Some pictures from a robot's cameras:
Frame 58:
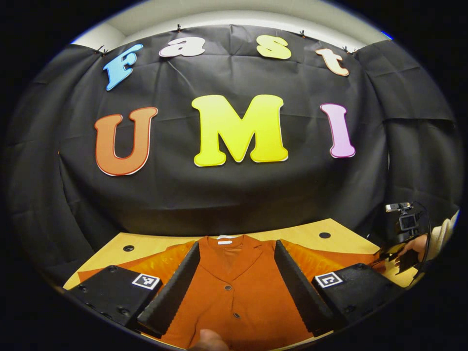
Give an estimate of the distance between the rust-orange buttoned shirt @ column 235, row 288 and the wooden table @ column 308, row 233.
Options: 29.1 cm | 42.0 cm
42.0 cm
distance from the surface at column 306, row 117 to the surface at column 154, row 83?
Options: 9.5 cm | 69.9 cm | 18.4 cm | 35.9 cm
69.9 cm
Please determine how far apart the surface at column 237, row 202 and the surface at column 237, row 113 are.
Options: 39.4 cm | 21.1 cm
39.4 cm
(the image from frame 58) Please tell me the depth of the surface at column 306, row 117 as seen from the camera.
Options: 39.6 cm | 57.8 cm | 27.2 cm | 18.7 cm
57.8 cm
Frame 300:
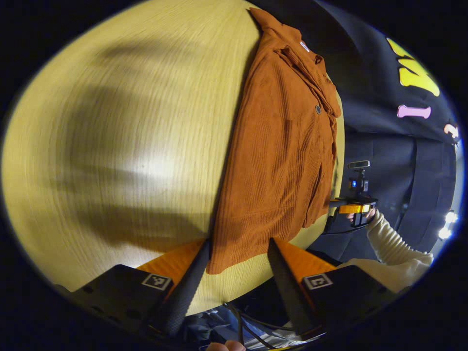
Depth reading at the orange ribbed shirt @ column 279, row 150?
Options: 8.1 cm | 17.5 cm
17.5 cm
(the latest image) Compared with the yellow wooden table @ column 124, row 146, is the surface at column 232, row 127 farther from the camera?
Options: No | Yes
Yes
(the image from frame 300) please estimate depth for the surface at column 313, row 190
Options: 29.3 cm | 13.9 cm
29.3 cm
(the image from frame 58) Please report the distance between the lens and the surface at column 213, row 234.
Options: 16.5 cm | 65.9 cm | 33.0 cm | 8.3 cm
65.9 cm
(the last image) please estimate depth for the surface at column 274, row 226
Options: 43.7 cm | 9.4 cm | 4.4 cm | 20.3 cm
20.3 cm
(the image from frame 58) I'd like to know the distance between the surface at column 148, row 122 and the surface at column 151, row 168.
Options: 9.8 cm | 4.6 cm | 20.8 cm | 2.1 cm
20.8 cm
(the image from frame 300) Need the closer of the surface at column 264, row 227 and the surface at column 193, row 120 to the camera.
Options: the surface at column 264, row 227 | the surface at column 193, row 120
the surface at column 193, row 120
